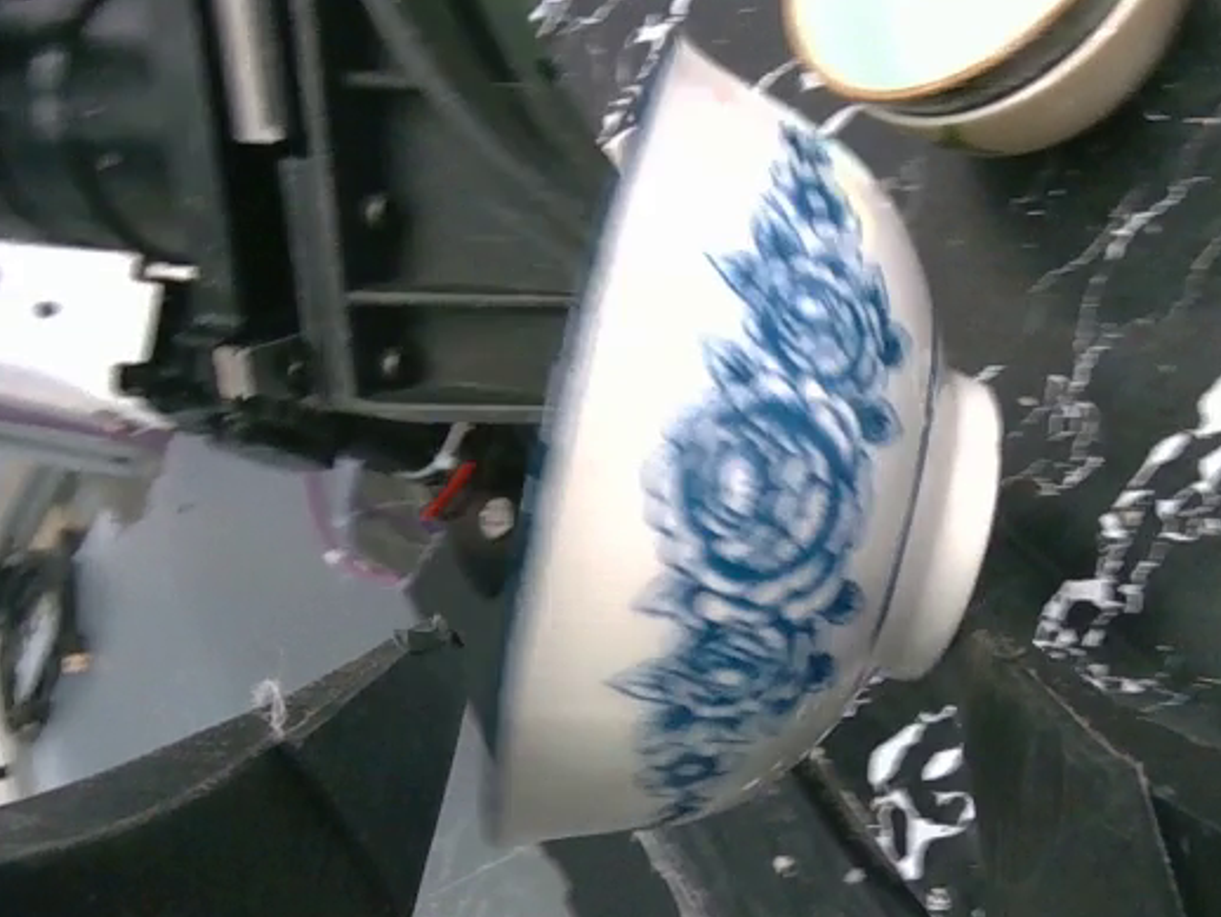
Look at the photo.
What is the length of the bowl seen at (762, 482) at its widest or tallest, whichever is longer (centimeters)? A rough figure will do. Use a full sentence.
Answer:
The length of the bowl seen at (762, 482) is about 9 centimeters.
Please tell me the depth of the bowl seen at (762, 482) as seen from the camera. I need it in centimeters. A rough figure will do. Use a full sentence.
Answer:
The camera is separated from the bowl seen at (762, 482) by 11 centimeters.
